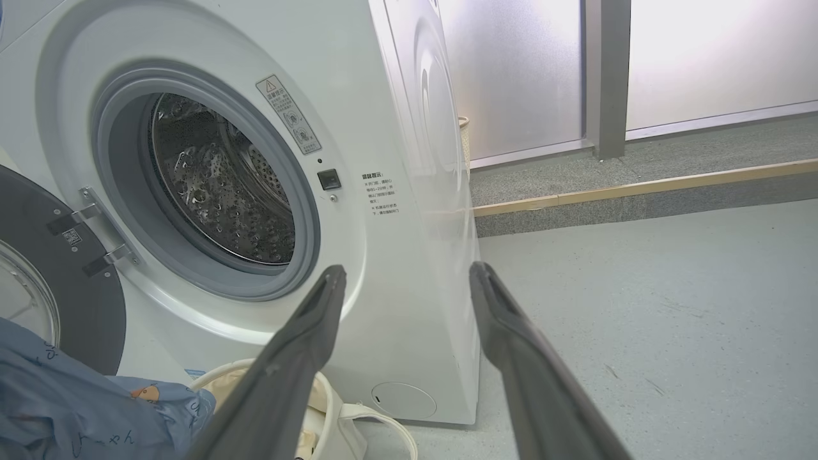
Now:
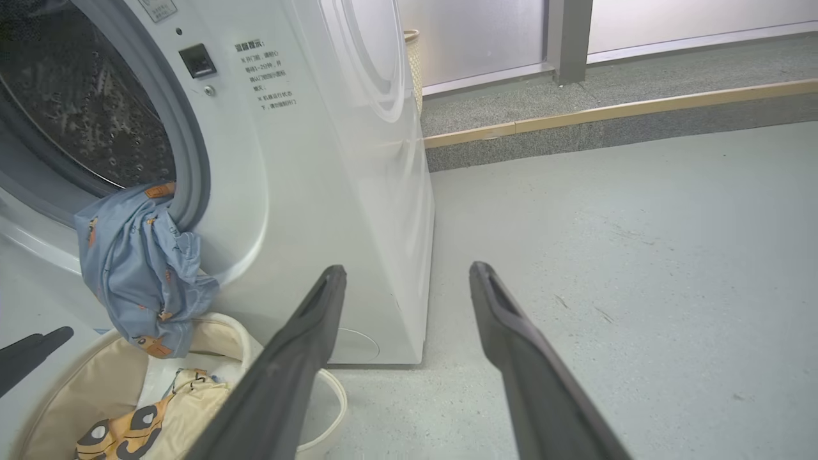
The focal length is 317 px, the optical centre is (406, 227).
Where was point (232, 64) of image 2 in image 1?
[357, 185]
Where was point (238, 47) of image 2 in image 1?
[363, 176]
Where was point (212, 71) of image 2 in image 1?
[338, 186]
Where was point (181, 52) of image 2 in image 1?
[318, 173]
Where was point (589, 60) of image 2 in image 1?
[628, 137]
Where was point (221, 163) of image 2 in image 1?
[330, 245]
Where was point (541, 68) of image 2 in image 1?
[581, 144]
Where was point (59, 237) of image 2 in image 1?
[185, 292]
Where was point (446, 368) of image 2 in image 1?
[498, 432]
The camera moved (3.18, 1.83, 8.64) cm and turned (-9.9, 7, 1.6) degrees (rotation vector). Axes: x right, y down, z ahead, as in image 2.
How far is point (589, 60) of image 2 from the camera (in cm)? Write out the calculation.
Match in image 1: (628, 137)
Lens distortion: small
Without the rotation = (628, 137) rotated by (9.9, -7, -1.6) degrees = (583, 78)
Parallax in y = 78 - 60 = 18 px
Pixels from centre = 78 - 227 = -149 px
Depth = (focal length · move down - pixels from centre · move ahead) / parallax = (317 · 1.83 - (-149) · 8.64) / 18 = (580.11 - (-1287.36)) / 18 = 1867.47 / 18 = 103.7 cm
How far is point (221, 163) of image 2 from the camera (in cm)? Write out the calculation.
Match in image 1: (330, 245)
Lens distortion: small
Without the rotation = (330, 245) rotated by (9.9, -7, -1.6) degrees = (287, 192)
Parallax in x = 287 - 221 = 66 px
Pixels from centre = 287 - 406 = -119 px
Depth = (focal length · move right - pixels from centre · move ahead) / parallax = (317 · 3.18 - (-119) · 8.64) / 66 = (1008.06 - (-1028.16)) / 66 = 2036.22 / 66 = 30.9 cm
